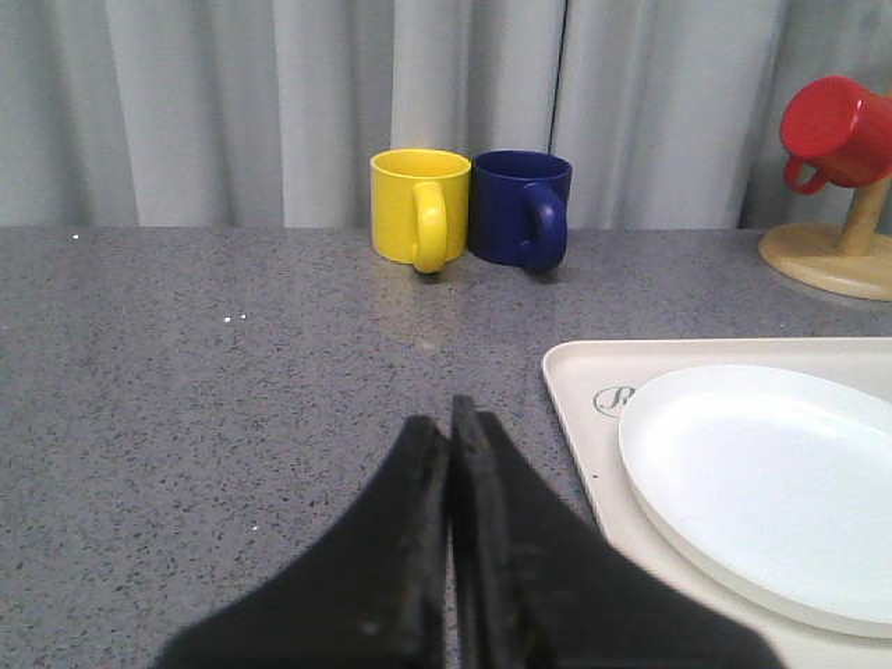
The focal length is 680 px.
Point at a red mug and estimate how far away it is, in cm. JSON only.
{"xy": [838, 121], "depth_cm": 51.2}
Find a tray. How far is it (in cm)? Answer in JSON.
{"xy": [593, 377], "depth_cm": 44.9}
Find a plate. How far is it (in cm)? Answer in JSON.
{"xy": [760, 466], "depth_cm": 37.5}
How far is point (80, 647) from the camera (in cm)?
27.0
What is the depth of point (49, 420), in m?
0.394
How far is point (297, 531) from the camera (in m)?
0.326
